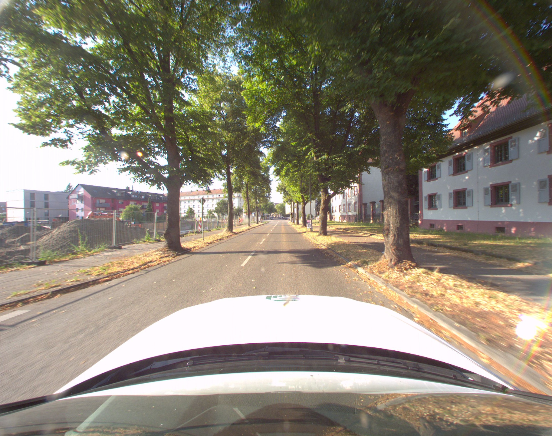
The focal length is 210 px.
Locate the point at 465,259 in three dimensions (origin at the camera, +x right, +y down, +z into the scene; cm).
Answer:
(586, 133, 653)

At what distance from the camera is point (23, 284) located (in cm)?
508

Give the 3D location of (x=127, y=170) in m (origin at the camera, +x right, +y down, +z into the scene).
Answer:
(-6.91, -2.06, 9.36)

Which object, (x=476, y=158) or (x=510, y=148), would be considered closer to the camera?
(x=510, y=148)

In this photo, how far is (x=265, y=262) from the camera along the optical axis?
7325mm

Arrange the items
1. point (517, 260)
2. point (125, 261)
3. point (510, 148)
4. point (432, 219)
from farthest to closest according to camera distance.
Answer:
point (432, 219) > point (510, 148) > point (125, 261) > point (517, 260)

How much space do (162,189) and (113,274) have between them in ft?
15.0

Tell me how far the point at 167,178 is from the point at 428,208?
24.0m

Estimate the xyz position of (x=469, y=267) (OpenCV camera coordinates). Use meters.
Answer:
(5.06, 1.35, 5.52)

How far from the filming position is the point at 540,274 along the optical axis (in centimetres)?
474

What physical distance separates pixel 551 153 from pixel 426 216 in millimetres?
10834

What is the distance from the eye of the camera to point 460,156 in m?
17.6

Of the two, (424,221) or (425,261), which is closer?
(425,261)

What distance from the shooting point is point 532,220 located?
12.7m

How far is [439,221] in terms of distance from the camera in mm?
20032

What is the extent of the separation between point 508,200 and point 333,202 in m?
46.2

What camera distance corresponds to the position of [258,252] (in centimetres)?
953

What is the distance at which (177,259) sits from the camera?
866 cm

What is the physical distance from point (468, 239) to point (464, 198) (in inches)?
390

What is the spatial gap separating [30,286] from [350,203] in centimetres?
4670

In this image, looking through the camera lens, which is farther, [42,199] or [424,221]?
[42,199]

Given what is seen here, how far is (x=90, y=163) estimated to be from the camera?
10.7 m

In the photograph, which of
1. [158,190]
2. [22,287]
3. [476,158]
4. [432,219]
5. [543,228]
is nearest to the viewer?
[22,287]
